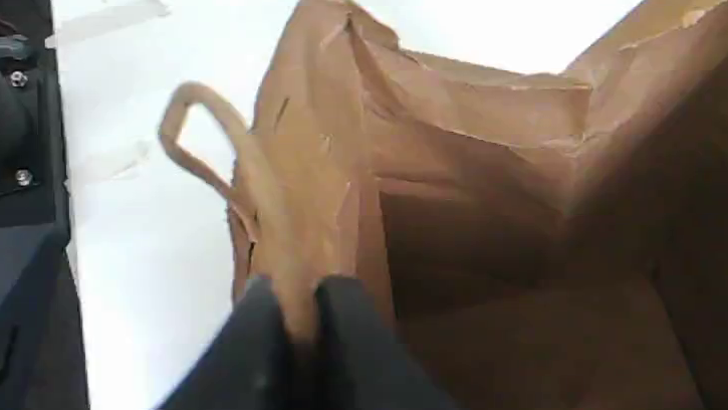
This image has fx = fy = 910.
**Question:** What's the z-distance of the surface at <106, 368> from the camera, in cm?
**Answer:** 47.6 centimeters

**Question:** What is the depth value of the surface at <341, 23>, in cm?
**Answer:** 24.9 centimeters

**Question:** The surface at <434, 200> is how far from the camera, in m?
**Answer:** 0.346 meters

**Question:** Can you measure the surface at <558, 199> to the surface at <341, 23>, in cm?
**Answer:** 11.7 centimeters

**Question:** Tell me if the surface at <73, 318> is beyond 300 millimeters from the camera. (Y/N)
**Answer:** Y

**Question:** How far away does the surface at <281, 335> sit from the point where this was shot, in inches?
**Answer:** 4.0 inches

